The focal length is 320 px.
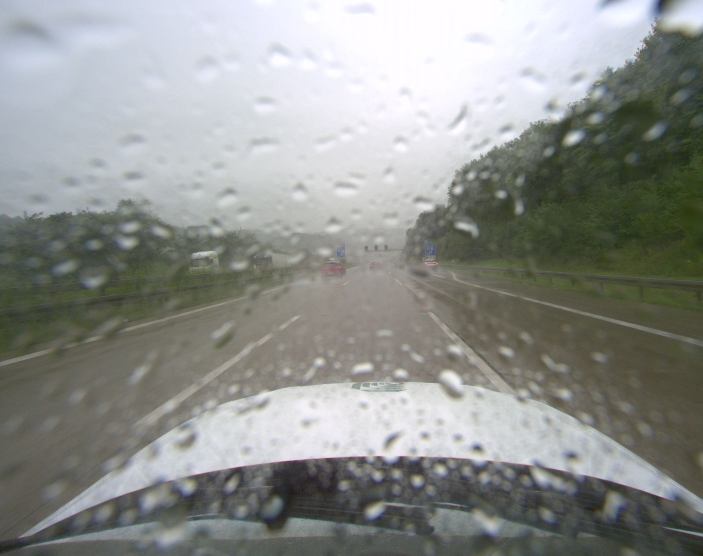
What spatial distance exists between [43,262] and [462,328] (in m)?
40.0

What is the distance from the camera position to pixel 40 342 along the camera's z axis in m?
7.18

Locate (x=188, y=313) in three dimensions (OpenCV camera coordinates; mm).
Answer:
(-5022, 1045, 10541)

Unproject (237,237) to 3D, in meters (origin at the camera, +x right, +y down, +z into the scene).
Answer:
(-25.61, -9.23, 75.45)

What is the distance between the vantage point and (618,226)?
63.8 ft

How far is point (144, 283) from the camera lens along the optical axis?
36.1 ft

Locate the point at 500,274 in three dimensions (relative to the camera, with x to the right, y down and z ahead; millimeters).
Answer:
(12367, -309, 25855)

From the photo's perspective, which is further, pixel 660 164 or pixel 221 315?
pixel 660 164

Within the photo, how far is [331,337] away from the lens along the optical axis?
259 inches

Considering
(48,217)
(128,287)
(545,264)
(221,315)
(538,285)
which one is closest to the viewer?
(221,315)

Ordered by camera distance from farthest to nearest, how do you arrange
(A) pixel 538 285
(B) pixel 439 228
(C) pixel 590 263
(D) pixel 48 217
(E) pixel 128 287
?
1. (B) pixel 439 228
2. (D) pixel 48 217
3. (C) pixel 590 263
4. (A) pixel 538 285
5. (E) pixel 128 287

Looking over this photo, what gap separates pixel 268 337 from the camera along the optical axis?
22.4ft

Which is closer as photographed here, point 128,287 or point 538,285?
point 128,287

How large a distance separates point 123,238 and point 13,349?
127ft

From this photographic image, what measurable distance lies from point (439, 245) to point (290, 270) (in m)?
52.9

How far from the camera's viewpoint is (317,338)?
6366 mm

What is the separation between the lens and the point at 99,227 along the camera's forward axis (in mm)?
37186

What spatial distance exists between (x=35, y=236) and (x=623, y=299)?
45187mm

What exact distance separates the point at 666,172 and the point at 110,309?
3431cm

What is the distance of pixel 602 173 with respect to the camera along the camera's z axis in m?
24.6

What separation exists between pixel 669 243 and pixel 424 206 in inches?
2339

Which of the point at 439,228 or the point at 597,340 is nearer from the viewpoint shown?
the point at 597,340

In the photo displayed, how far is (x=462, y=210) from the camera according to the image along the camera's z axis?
213 ft
